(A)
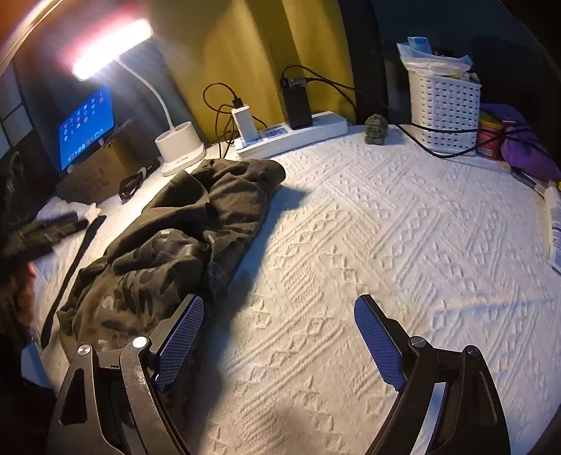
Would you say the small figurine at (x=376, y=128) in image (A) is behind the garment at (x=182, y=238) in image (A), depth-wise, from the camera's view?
yes
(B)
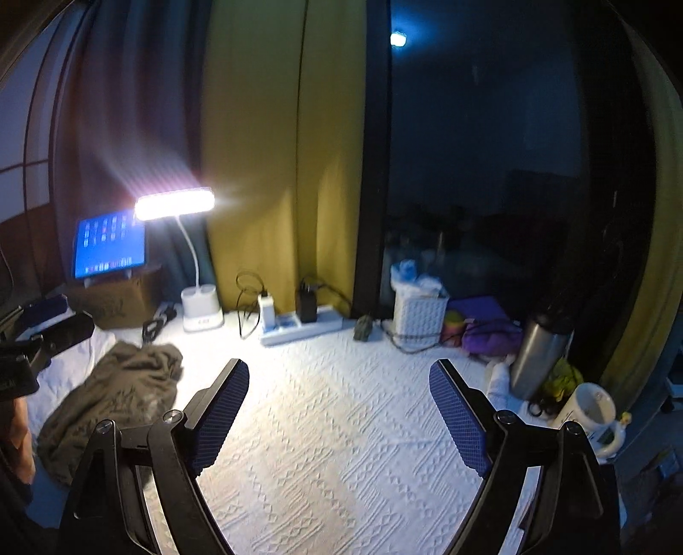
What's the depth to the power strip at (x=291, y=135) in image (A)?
~30.3 cm
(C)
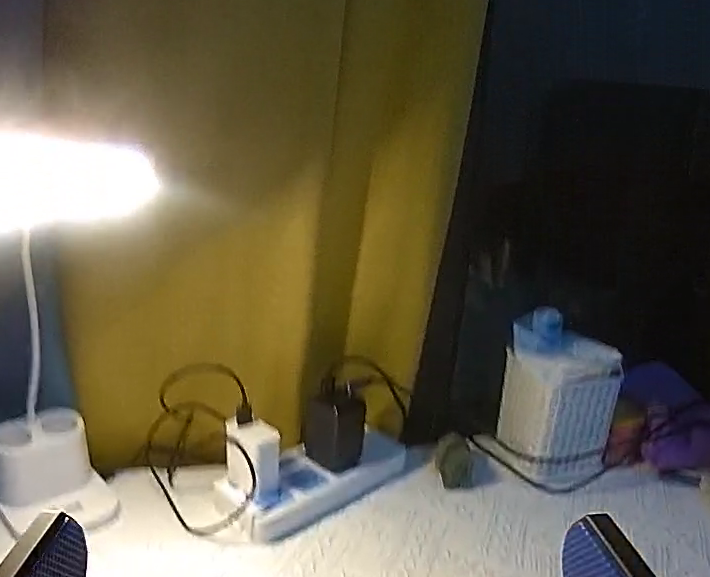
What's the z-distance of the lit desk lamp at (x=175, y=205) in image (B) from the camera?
~39.1 cm
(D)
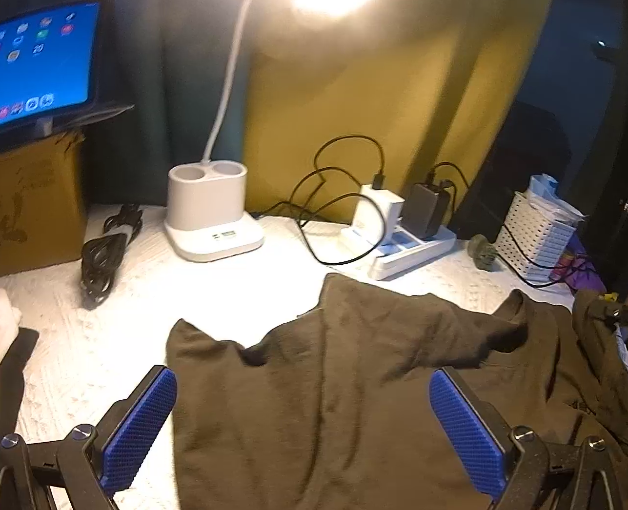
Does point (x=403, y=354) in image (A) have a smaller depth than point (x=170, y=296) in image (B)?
yes
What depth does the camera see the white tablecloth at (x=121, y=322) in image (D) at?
~19.8 cm
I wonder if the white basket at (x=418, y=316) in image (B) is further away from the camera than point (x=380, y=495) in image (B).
yes
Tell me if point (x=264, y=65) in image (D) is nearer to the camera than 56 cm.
yes
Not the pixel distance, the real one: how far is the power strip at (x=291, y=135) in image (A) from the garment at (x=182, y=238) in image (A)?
~22.9 cm
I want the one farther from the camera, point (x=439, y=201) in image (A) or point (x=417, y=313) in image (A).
point (x=439, y=201) in image (A)
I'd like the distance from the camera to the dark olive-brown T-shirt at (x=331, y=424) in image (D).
~15.7 cm
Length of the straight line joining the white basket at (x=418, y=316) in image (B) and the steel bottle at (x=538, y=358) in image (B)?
~24.1 cm
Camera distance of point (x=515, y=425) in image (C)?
~60.8 cm
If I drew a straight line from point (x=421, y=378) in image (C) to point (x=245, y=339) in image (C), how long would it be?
~19.0 cm
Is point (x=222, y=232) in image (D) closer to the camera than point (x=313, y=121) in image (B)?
yes
